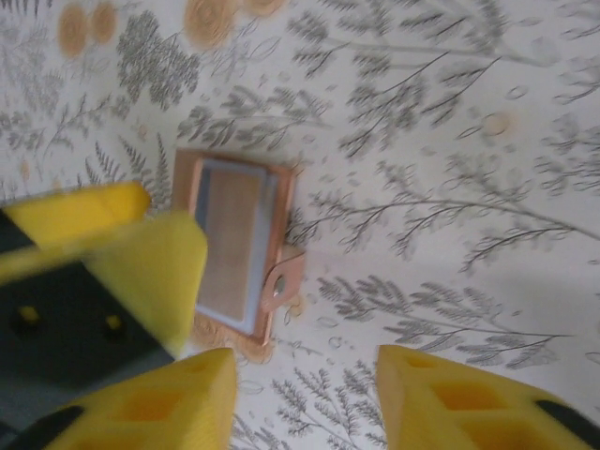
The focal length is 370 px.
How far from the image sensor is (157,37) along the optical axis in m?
0.241

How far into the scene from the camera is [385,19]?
0.167 metres

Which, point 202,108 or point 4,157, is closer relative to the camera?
point 202,108

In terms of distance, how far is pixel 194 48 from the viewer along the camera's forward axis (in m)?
0.225

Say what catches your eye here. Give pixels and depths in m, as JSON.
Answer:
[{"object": "greyish pocket", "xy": [230, 248], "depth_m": 0.215}]

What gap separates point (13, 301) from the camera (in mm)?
74

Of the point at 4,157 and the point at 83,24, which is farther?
the point at 4,157

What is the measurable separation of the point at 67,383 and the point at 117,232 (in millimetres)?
39

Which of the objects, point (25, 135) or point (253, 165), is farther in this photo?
point (25, 135)

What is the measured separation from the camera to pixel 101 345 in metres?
0.085

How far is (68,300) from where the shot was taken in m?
0.080

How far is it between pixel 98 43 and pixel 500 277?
0.308 meters

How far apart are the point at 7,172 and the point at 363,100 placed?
374 millimetres

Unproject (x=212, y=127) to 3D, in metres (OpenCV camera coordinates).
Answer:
(-0.055, -0.059, 0.224)

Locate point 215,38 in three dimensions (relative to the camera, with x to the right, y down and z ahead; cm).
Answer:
(-5.2, -11.1, 21.7)

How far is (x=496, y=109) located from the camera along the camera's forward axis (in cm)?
14.8

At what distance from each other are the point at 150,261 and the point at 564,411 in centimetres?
9.2

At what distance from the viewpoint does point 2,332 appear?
74 millimetres
